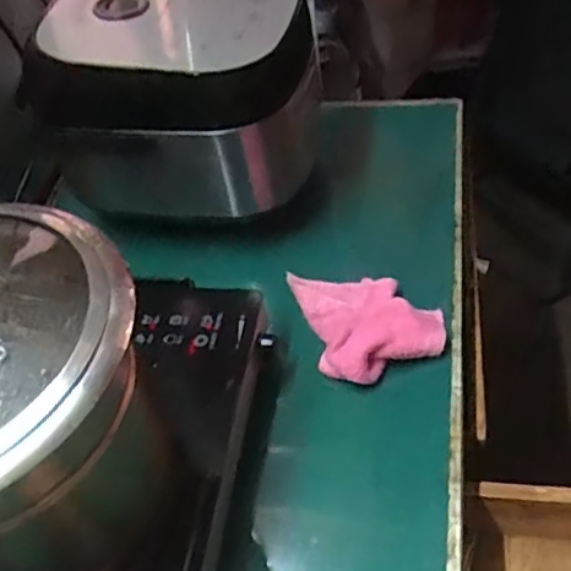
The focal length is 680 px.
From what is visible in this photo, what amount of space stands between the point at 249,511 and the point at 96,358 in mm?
274

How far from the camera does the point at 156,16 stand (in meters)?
1.314

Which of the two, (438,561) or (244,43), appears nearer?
(438,561)

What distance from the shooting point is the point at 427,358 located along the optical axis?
0.735 m

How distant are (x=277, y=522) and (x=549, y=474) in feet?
3.202

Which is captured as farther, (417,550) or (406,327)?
(406,327)

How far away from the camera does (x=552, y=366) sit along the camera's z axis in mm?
1496

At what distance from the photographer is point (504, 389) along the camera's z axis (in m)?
1.438

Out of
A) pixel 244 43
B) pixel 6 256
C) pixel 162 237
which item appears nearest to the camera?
pixel 6 256

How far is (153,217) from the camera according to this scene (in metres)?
0.924

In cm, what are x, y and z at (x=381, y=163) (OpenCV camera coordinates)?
(16.1, -20.2, 114.3)

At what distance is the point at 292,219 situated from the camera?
91.7 cm

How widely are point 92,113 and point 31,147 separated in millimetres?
114

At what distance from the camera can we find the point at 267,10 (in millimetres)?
811

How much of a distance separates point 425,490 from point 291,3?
1.860 ft

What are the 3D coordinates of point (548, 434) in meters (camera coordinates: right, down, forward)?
(0.564, 0.319, 1.413)

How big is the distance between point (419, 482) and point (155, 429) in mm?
266

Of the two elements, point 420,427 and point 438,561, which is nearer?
point 438,561

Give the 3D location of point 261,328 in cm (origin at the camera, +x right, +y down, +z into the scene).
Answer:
(-2.5, 4.8, 74.0)

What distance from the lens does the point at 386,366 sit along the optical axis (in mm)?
728

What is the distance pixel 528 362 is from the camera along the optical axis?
4.931 ft

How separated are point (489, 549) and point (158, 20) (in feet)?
3.535

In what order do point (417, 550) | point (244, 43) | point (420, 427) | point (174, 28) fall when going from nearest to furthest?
1. point (417, 550)
2. point (420, 427)
3. point (244, 43)
4. point (174, 28)
